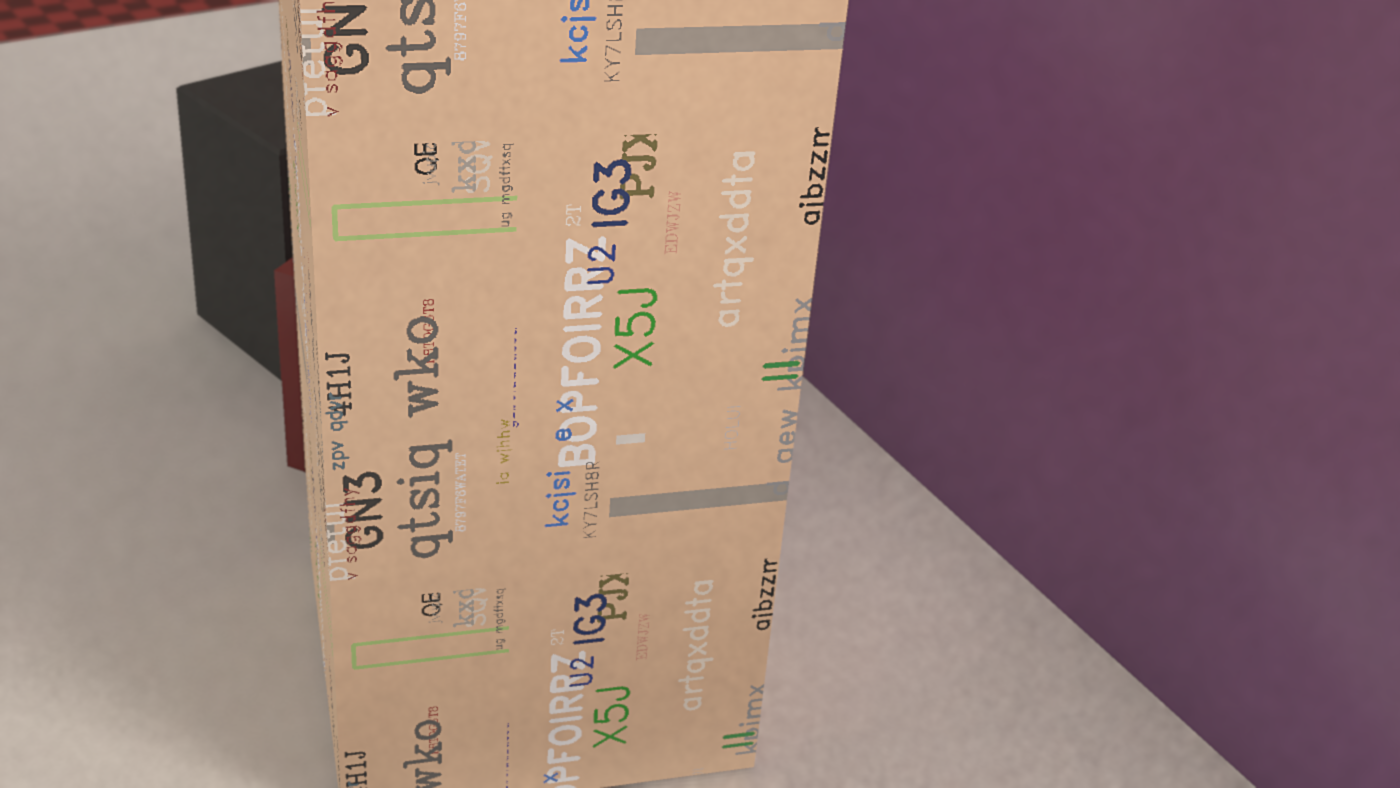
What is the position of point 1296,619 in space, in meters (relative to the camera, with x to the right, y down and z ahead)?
(0.097, 0.036, 0.286)

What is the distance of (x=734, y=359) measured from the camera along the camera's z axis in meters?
0.251

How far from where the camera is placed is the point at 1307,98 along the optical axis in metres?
0.261

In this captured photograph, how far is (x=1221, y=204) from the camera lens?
0.280 m

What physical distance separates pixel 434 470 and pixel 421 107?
55mm

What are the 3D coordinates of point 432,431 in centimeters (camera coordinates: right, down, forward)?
(-3.7, 0.5, 24.5)

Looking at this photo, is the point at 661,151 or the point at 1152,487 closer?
the point at 661,151

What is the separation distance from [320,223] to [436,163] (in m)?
0.017

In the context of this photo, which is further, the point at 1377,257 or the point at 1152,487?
the point at 1152,487

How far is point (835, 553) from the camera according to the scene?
350 mm

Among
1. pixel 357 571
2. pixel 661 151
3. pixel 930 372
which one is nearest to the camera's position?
pixel 661 151

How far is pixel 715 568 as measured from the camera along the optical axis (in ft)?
0.890

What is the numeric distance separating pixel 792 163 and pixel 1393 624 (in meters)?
0.119

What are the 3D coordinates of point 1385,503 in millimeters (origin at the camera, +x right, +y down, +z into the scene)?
(103, 16, 265)

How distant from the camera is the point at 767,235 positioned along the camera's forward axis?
0.241 metres

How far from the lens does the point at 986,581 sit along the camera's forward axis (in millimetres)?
346

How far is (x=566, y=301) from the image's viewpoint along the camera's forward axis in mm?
239

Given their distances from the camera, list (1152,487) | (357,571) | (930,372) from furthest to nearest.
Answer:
(930,372) → (1152,487) → (357,571)

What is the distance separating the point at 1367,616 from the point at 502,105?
0.508 ft

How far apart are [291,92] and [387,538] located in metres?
0.065

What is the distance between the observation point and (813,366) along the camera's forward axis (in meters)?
0.400

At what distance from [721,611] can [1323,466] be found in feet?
0.315
